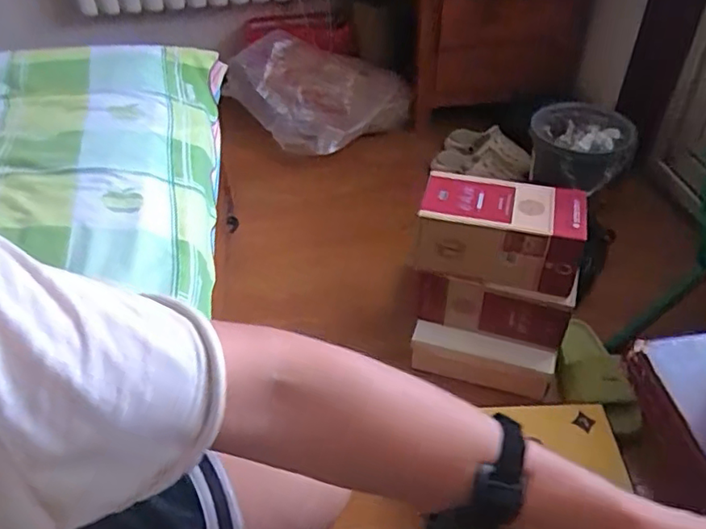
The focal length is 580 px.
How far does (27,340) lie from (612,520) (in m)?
0.37

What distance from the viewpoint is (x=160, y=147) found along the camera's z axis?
1.05m

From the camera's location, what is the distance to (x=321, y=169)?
1.64 metres

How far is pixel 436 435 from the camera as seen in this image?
0.36 m

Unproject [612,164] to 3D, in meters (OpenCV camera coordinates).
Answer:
(0.584, -0.227, 1.317)

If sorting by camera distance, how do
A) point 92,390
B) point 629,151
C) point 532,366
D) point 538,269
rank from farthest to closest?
point 629,151 → point 532,366 → point 538,269 → point 92,390

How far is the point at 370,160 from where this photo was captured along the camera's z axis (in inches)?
62.90

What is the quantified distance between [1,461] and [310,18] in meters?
1.77

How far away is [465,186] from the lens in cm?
101.7

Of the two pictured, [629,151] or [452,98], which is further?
[452,98]

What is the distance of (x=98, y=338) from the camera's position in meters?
0.27

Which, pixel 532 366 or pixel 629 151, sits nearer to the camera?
pixel 532 366

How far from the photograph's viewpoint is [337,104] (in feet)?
5.67

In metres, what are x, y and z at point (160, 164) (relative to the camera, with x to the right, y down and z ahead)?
(-0.336, -0.175, 1.018)

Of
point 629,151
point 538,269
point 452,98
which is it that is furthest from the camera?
point 452,98

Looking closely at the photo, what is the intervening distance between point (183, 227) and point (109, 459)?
67.0 cm

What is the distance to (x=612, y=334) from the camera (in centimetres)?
138.1

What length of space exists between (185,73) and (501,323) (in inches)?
33.56

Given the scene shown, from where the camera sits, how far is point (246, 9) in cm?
187.3

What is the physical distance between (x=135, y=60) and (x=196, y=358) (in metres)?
1.09

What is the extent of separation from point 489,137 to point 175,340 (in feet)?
4.68

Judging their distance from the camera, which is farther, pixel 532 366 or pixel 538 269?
pixel 532 366

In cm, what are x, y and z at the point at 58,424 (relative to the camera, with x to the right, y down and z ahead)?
(-13.1, 7.1, 26.0)
